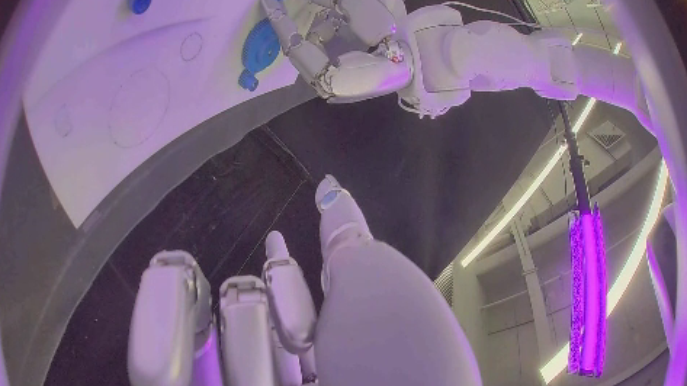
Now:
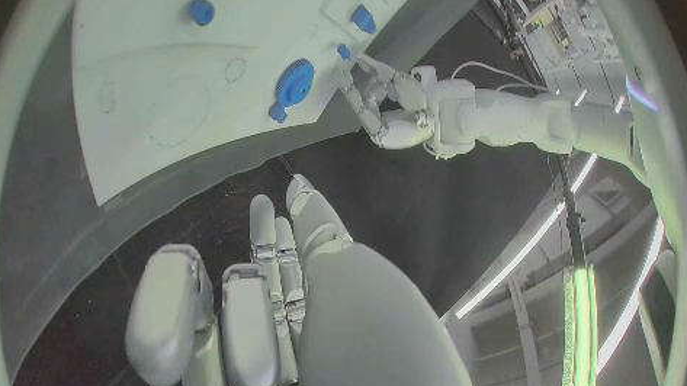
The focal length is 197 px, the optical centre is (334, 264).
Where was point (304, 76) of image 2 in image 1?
[270, 36]
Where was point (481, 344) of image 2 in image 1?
[487, 290]
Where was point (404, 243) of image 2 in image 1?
[402, 196]
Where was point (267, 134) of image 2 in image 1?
[242, 105]
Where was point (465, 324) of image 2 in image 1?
[470, 272]
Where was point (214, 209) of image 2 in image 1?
[204, 195]
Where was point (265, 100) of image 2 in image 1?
[231, 70]
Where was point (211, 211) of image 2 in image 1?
[201, 197]
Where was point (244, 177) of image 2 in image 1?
[231, 156]
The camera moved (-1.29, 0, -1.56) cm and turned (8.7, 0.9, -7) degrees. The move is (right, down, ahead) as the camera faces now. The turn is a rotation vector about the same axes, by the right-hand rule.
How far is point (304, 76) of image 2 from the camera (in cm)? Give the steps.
In image 1: (270, 36)
Lens distortion: too large to triangulate
Depth by eye ≈ 21.0 cm
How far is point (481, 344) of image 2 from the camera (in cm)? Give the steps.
In image 1: (487, 290)
Lens distortion: too large to triangulate
Depth by eye ≈ 237.6 cm
